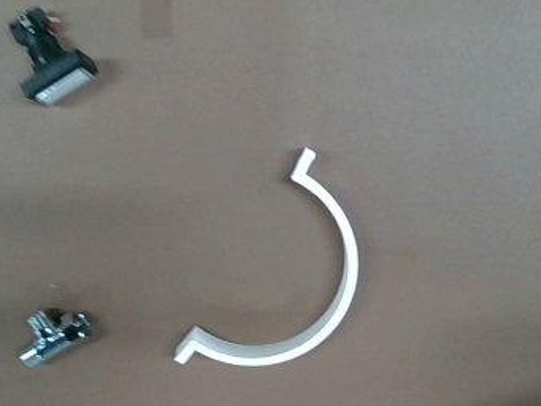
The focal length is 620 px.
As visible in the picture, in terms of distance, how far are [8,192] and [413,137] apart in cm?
31.6

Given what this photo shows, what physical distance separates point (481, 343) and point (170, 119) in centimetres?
30.4

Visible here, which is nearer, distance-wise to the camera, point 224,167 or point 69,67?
point 69,67

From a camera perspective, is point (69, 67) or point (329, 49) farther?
point (329, 49)

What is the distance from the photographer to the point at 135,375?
495mm

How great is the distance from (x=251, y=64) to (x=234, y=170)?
0.080 metres

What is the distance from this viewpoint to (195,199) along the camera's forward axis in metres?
0.478

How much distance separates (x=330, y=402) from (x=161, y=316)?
157 mm

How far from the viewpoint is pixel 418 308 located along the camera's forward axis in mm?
493

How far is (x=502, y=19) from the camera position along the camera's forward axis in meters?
0.467

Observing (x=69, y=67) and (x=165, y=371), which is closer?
(x=69, y=67)

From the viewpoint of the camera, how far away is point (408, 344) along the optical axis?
49.7cm

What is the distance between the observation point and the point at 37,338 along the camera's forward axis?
0.487 metres

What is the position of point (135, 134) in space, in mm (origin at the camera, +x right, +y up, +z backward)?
(-104, 52, -471)

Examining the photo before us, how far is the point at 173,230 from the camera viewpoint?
1.577 ft

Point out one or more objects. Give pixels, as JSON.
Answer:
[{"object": "half ring", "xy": [349, 275]}]

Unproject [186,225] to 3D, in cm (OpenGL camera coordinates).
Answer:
(-6.6, -1.8, -48.0)

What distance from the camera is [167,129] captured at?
47.1 cm
